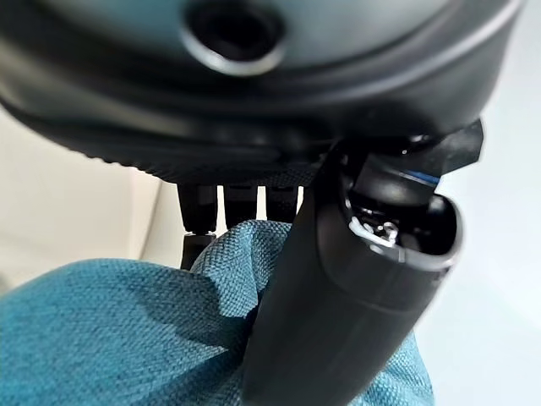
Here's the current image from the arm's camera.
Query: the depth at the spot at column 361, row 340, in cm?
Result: I'd estimate 6.5 cm.
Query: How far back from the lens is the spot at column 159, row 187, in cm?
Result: The depth is 44.6 cm.
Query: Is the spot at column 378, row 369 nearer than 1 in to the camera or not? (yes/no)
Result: no
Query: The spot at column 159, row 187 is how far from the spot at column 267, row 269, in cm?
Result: About 41.8 cm.
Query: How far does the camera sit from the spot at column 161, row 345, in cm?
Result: Depth: 7.5 cm.
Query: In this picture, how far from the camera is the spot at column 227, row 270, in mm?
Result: Its depth is about 83 mm.
